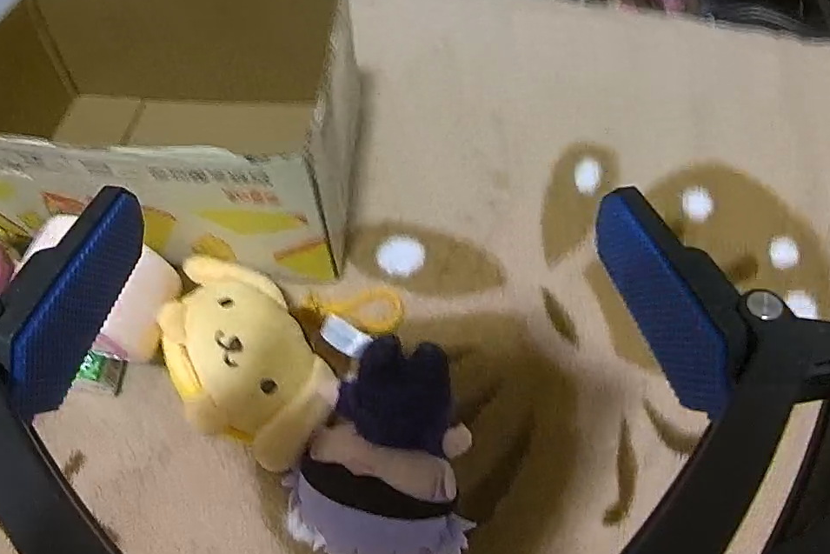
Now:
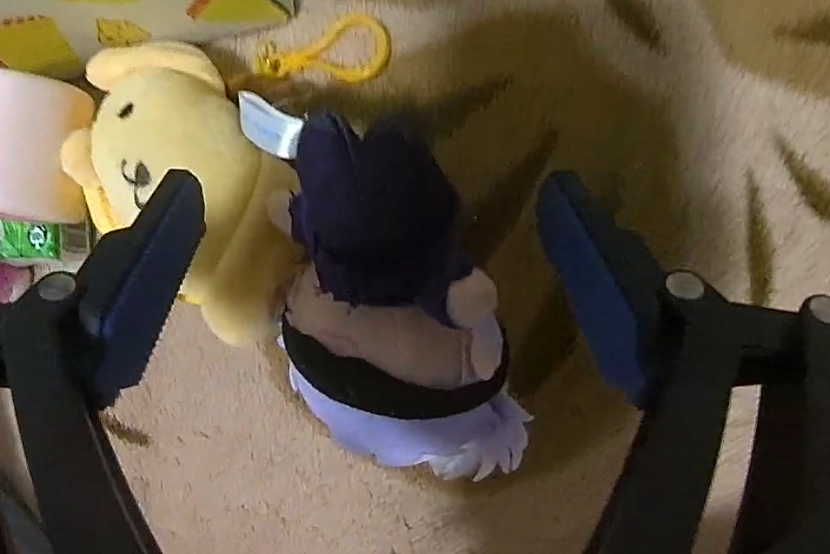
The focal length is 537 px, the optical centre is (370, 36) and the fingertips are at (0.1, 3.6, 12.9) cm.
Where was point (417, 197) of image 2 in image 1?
[434, 387]
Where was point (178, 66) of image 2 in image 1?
[261, 287]
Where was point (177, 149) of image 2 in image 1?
[268, 337]
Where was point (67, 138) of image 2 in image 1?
[166, 303]
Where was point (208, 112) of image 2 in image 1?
[287, 321]
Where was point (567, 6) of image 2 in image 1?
[520, 312]
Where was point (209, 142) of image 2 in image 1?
[289, 340]
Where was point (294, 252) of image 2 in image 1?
[329, 418]
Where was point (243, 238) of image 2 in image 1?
[299, 403]
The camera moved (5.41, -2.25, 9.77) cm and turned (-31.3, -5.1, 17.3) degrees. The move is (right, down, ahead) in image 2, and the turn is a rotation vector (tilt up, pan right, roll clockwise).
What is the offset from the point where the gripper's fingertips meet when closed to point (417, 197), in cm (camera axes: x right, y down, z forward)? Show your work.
Match in image 1: (434, 387)
Lens distortion: too large to triangulate
Depth by eye ≈ 10.6 cm
Right of the camera = (x − centre x) × depth ÷ focal length = (417 − 370) × 10.6 ÷ 537 = 0.9 cm
Down from the camera = (y − centre y) × depth ÷ focal length = (197 − 36) × 10.6 ÷ 537 = 3.2 cm
From the fingertips = (right, down, depth) − fingertips = (0.9, 3.2, 10.6) − (0.1, 3.6, 12.9) = (0.8, -0.4, -2.3) cm
Would the fingertips close on that exact spot? yes
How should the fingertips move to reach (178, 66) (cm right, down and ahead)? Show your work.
Match in image 1: (261, 287)
Lens distortion: large, but it has little effect on this depth
Without the rotation = (261, 287) rotated by (31.3, 5.1, -17.3) degrees = (347, -8)
Shift in x = 347 − 178 = 169 px
Pixels from centre = 347 − 370 = -23 px
Depth = (focal length × move right − pixels from centre × move ahead) ÷ shift = (537 × 5.41 − (-23) × 9.77) ÷ 169 = (2905.17 − (-224.71)) ÷ 169 = 3129.88 ÷ 169 = 18.5 cm
Right of the camera ≈ -6.9 cm
Down from the camera ≈ 1.1 cm
From the fingertips = (right, down, depth) − fingertips = (-6.9, 1.1, 18.5) − (0.1, 3.6, 12.9) = (-7.0, -2.5, 5.6) cm
Would the fingertips close on that exact spot? no
